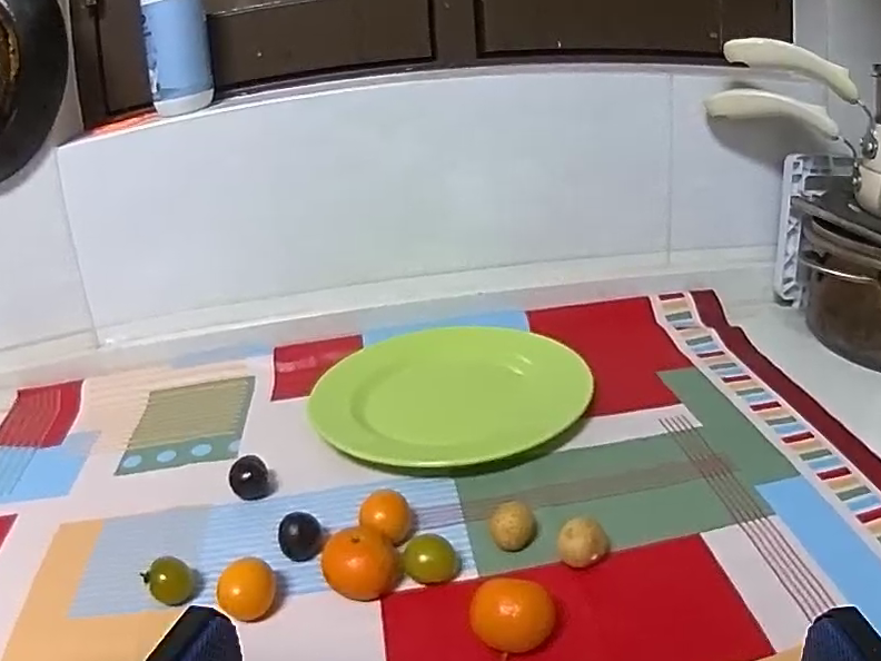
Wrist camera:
- Is the smaller orange at pixel (x=359, y=563) thinner than 6 centimeters in width?
- yes
- If the green fruit at pixel (x=168, y=578) stays put, which way does the smaller orange at pixel (x=359, y=563) go to reach it, right or left?
- left
